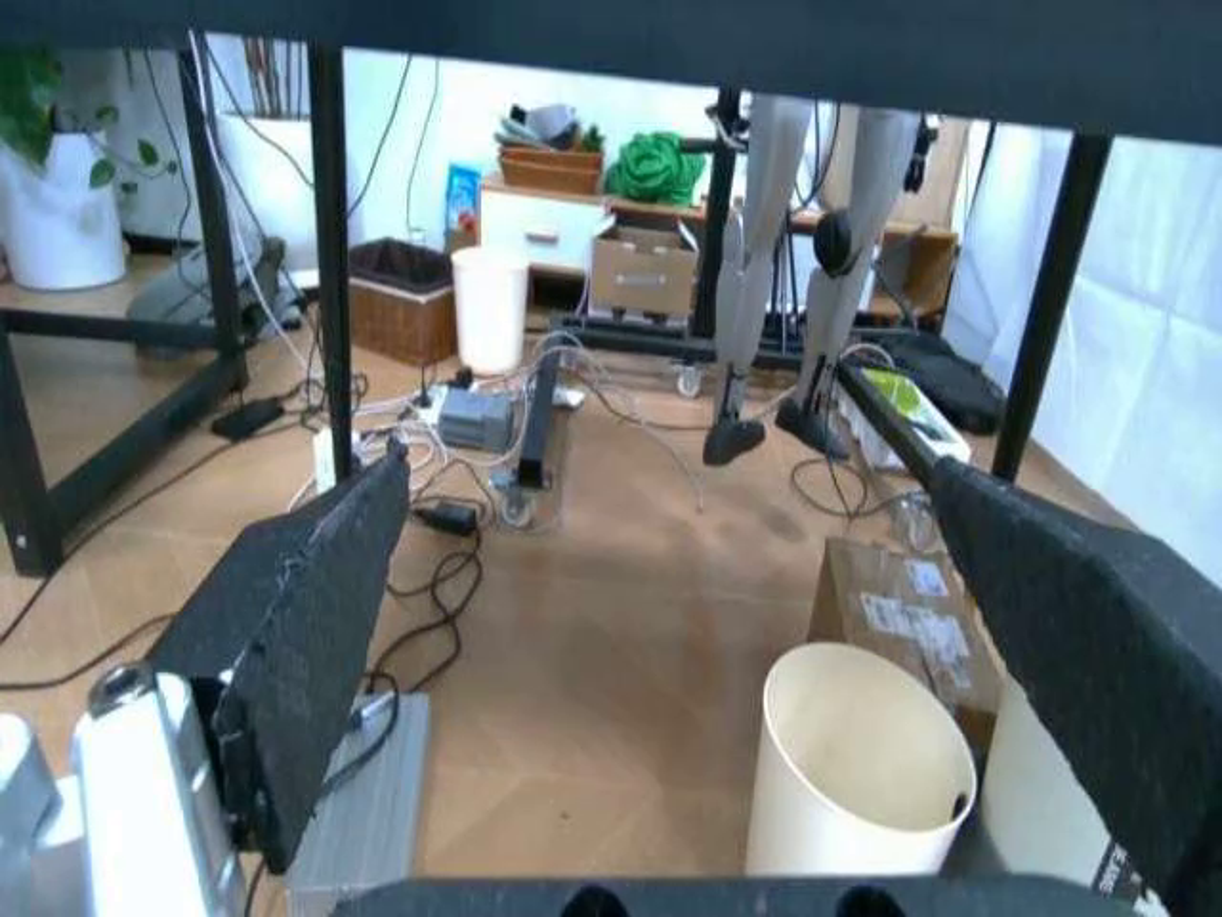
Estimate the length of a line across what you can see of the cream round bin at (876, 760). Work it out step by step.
Actual span ~ 22.9 cm
Edge pixels: (759, 757), (973, 764)
Apparent span = sqrt((973 - 759)**2 + (764 - 757)**2) = 214 px
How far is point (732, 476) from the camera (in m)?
1.661
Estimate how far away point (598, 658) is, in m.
1.121
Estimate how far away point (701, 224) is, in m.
2.281
